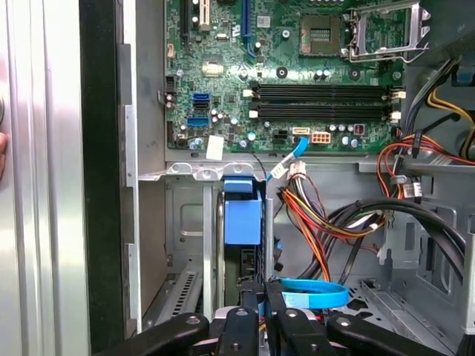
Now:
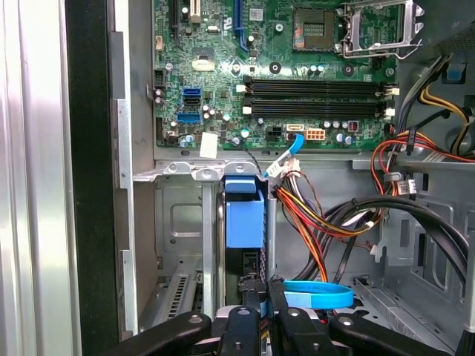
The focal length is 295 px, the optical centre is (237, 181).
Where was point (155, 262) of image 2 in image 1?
[165, 260]
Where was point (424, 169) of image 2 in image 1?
[429, 172]
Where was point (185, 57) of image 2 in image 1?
[195, 63]
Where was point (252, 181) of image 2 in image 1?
[250, 181]
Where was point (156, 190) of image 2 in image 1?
[166, 190]
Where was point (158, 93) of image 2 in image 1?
[169, 98]
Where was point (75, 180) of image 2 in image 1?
[86, 179]
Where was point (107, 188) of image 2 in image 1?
[114, 186]
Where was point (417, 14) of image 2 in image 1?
[423, 18]
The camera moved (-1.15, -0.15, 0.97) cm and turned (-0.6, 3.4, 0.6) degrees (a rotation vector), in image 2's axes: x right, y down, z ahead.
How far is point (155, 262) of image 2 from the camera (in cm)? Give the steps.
Match in image 1: (165, 260)
Lens distortion: small
Corrected for the turn = (165, 260) rotated by (0.6, -3.4, -0.6) degrees = (147, 259)
Disparity in x = 147 - 155 = -8 px, too small to triangulate
Estimated depth: about 30.1 cm
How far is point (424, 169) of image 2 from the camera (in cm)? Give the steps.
Match in image 1: (429, 172)
Lens distortion: small
Corrected for the turn = (429, 172) rotated by (0.6, -3.4, -0.6) degrees = (405, 167)
Disparity in x = 405 - 424 = -19 px
Pixels from centre = 405 - 237 = 168 px
Depth = (focal length * move right - pixels from centre * move ahead) / disparity = (295 * (-1.15) - 168 * 0.97) / (-19) = (-339.25 - 162.96) / (-19) = -502.21 / (-19) = 26.4 cm
